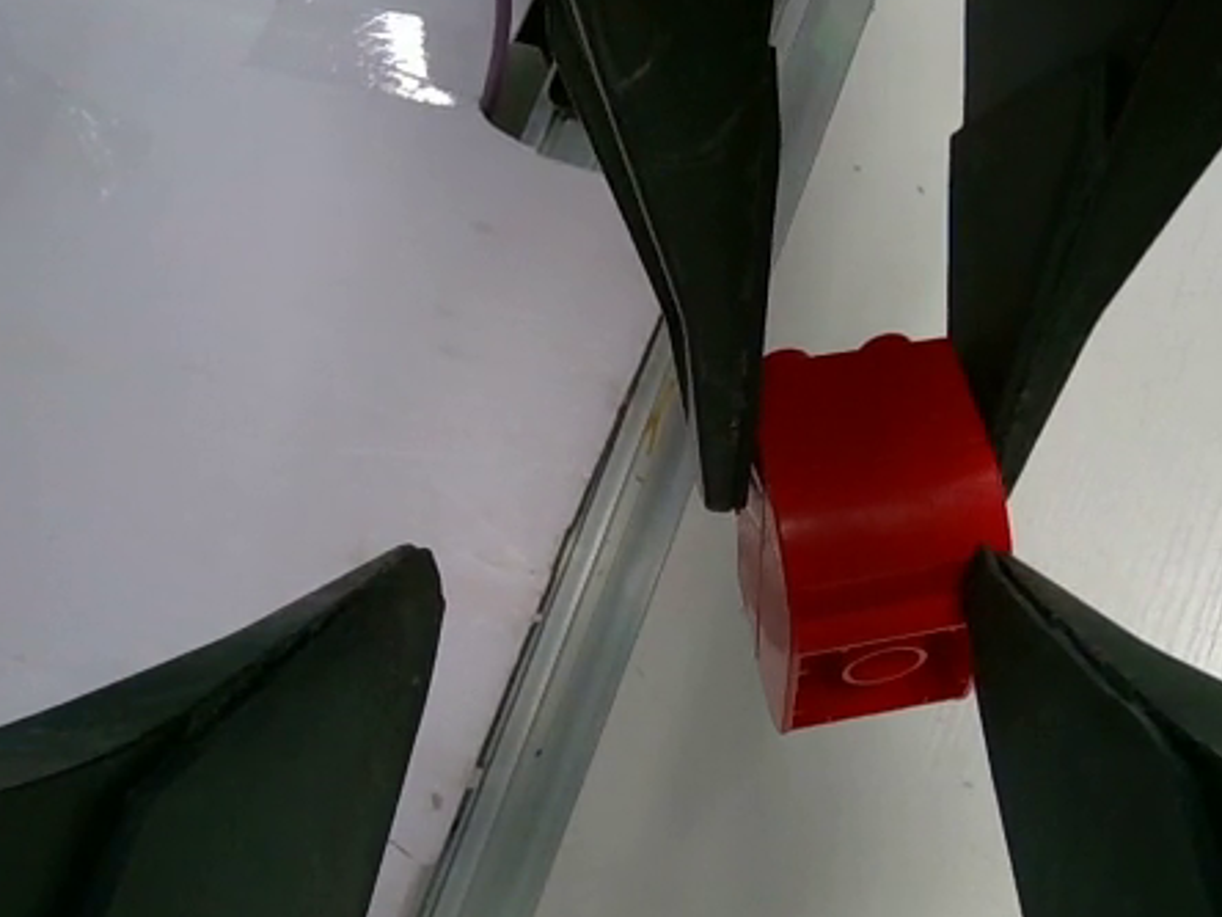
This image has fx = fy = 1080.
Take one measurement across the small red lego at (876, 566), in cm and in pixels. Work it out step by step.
Physical size ≈ 5.8 cm
Edge pixels: (841, 352), (900, 706)
Apparent size = √((900 − 841)² + (706 − 352)²) = 359 px
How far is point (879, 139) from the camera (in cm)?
44.7
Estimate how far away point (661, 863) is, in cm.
39.2
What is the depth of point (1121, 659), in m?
0.103
